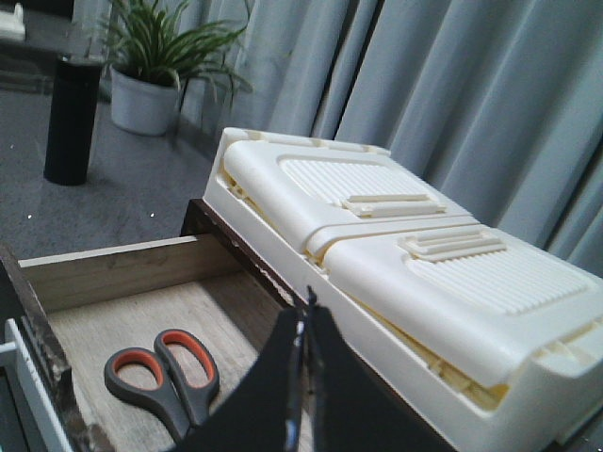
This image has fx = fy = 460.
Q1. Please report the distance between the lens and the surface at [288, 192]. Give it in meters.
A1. Depth: 0.360m.

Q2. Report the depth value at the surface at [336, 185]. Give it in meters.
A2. 0.401m from the camera.

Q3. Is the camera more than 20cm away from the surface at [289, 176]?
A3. yes

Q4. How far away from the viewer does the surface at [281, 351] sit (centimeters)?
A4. Roughly 8.9cm.

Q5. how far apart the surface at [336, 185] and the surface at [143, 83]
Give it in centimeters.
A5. Roughly 78.0cm.

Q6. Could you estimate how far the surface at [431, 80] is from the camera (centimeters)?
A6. I'd say 81.9cm.

